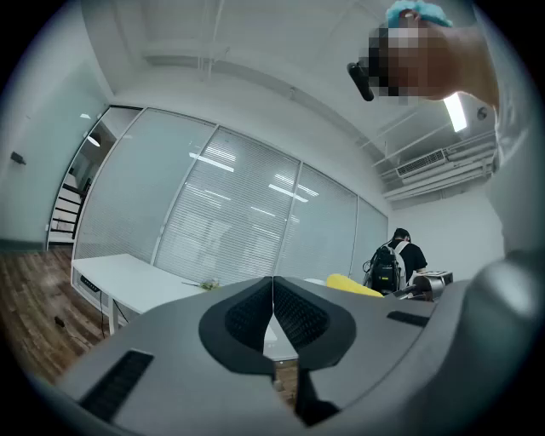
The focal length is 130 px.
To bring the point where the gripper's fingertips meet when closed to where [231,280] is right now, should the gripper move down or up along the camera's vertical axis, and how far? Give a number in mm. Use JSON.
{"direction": "down", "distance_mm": 506}

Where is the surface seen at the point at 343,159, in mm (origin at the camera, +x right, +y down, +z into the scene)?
(1157, -952, 1841)

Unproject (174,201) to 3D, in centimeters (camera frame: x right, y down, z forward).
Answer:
(-86.3, -14.4, 96.1)

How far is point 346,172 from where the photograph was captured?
5.910ft

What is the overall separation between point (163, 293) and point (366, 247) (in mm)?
2406

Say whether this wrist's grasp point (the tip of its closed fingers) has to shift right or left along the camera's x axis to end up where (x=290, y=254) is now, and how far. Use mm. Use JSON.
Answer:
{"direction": "right", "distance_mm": 176}

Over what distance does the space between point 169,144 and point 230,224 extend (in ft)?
3.483

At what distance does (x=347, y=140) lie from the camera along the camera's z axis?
2026 millimetres

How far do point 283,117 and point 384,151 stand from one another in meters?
1.911

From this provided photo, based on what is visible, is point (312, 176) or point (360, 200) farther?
point (360, 200)

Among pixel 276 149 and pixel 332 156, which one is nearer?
pixel 276 149

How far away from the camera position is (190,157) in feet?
3.499

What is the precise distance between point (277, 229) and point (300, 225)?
0.270 m

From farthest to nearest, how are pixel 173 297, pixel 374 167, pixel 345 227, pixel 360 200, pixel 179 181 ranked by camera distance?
pixel 374 167 → pixel 360 200 → pixel 345 227 → pixel 179 181 → pixel 173 297

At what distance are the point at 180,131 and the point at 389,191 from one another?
3885 millimetres

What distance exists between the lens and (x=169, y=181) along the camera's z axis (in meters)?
0.970

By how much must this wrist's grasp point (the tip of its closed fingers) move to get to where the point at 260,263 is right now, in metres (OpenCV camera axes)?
(-0.126, 0.377, 1.051)

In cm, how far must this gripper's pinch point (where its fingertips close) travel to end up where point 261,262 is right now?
112.5

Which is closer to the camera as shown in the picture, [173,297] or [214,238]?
[173,297]

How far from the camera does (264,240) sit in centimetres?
120.9

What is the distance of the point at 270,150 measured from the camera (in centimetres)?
139.9

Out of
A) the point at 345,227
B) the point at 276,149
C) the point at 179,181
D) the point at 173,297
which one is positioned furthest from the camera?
the point at 345,227

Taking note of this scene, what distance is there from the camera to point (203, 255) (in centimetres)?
100.2

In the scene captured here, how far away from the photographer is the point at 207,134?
3.804 ft

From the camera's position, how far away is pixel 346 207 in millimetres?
1673

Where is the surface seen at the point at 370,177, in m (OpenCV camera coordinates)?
(1.903, -0.783, 2.082)

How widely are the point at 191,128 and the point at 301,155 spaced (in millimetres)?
1342
